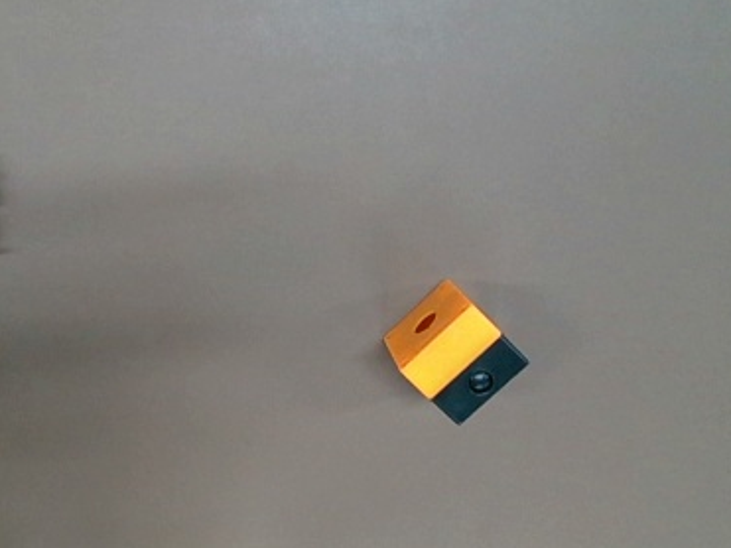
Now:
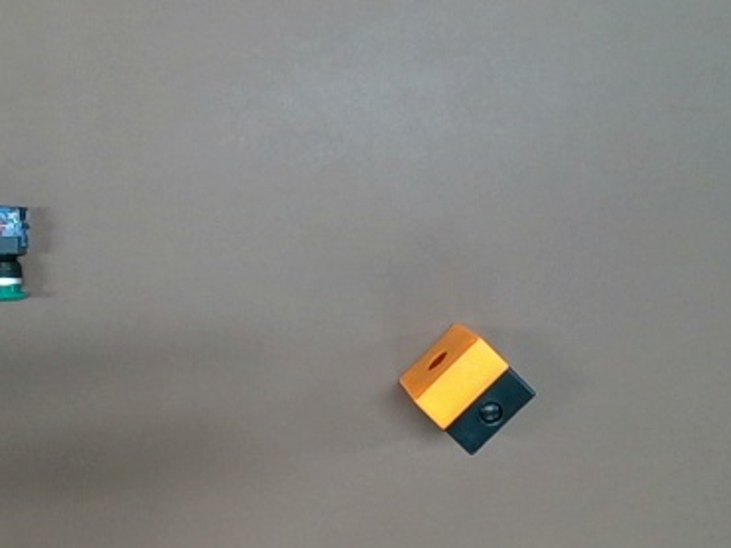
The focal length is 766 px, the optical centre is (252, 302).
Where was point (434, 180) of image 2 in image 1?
[428, 122]
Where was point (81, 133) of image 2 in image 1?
[29, 69]
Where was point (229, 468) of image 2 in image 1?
[204, 429]
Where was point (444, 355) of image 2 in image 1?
[432, 318]
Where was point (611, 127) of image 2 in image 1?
[630, 60]
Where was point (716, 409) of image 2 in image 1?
[718, 366]
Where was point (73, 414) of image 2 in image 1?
[37, 377]
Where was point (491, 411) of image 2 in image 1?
[481, 379]
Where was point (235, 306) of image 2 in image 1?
[207, 262]
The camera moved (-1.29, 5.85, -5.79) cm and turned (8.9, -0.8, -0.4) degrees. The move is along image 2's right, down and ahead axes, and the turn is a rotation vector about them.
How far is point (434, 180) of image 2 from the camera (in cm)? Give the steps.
Match in image 1: (428, 122)
Lens distortion: small
With the camera's turn undone = (428, 122) rotated by (-8.9, 0.8, 0.4) degrees = (436, 245)
Parallax in y = 245 - 180 = 65 px
Pixels from centre = 245 - 302 = -57 px
Depth = (focal length * move down - pixels from centre * move ahead) / parallax = (766 * 5.85 - (-57) * (-5.79)) / 65 = (4481.1 - 330.03) / 65 = 4151.07 / 65 = 63.9 cm
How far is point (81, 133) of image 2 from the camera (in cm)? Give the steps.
Match in image 1: (29, 69)
Lens distortion: small
With the camera's turn undone = (29, 69) rotated by (-8.9, 0.8, 0.4) degrees = (49, 193)
Parallax in y = 193 - 133 = 60 px
Pixels from centre = 193 - 302 = -109 px
Depth = (focal length * move down - pixels from centre * move ahead) / parallax = (766 * 5.85 - (-109) * (-5.79)) / 60 = (4481.1 - 631.11) / 60 = 3849.99 / 60 = 64.2 cm
